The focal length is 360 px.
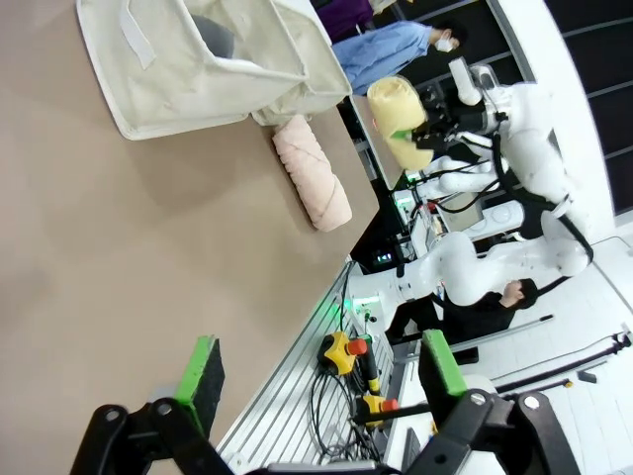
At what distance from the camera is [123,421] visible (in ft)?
0.281

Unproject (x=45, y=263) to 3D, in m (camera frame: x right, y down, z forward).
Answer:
(-0.214, 0.016, 0.226)

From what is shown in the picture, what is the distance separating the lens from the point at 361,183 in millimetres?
1067

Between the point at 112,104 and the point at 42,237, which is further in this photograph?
the point at 112,104

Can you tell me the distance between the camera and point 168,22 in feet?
0.885

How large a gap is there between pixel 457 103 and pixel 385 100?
0.439ft

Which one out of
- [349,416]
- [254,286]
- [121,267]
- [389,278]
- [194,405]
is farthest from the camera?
[389,278]

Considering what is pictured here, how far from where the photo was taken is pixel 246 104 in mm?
455

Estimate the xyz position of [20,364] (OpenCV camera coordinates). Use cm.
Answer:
(-21.0, 8.6, 18.2)

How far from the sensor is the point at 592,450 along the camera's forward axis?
1455 millimetres

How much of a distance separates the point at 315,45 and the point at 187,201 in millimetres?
581

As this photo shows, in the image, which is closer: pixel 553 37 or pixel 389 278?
pixel 389 278

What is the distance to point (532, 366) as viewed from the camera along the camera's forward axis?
2375 millimetres

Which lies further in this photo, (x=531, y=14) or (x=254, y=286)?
(x=531, y=14)

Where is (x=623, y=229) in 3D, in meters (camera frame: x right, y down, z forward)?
(3.613, -0.166, 3.097)

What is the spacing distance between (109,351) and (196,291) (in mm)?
129

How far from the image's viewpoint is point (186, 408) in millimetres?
100

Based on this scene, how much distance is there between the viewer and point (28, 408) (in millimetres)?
174

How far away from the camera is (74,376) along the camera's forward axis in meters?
0.219

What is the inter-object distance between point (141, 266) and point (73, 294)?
8.2 cm

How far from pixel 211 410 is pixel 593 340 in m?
3.182

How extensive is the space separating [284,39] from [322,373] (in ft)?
2.287

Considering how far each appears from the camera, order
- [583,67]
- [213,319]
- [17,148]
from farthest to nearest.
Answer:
[583,67] → [213,319] → [17,148]
